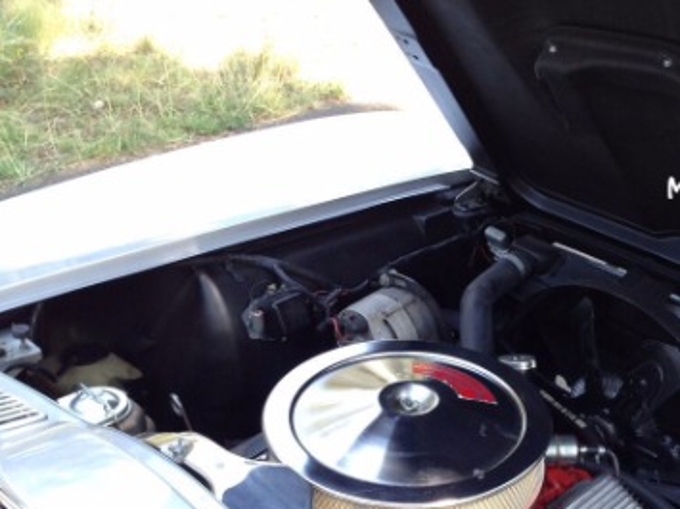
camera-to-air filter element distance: 1.93 m
